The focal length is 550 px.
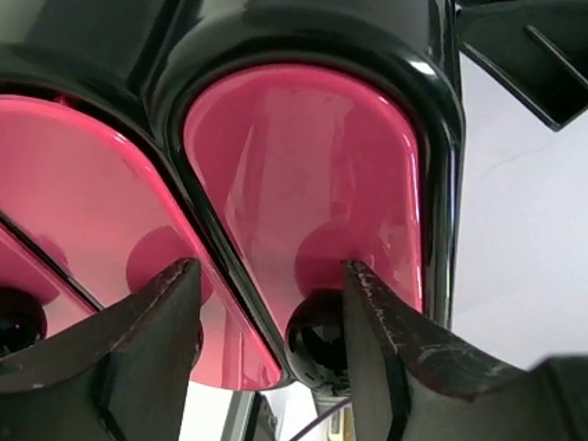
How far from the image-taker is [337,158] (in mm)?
114

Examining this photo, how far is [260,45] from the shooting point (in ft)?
0.321

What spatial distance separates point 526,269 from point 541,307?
7.6 centimetres

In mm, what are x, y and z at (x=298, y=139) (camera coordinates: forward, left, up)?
(111, -1, 17)

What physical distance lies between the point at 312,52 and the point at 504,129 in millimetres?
481

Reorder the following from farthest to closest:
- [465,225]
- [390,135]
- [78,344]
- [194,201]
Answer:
[465,225] → [194,201] → [390,135] → [78,344]

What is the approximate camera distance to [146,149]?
0.118 metres

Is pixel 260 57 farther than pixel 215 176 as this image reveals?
No

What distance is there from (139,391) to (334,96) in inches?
2.49

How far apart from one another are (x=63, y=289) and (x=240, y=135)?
101 mm

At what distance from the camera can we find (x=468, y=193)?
1.943 feet

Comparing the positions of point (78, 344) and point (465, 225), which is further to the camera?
point (465, 225)

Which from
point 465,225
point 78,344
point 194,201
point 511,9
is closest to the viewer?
point 78,344

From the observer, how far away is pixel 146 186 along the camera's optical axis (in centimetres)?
12.6

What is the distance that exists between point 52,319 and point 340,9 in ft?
0.525

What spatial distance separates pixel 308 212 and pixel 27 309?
113 mm

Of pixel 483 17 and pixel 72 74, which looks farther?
pixel 483 17

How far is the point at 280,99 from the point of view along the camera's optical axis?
103 millimetres

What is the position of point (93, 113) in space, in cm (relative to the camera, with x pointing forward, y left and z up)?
(11.2, 4.2, 2.2)

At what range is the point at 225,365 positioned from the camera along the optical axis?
0.688ft

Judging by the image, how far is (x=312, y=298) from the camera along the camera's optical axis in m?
0.157

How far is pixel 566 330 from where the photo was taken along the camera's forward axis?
2.374 feet

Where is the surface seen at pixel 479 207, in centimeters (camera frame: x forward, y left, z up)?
(60.2, -20.5, 1.5)
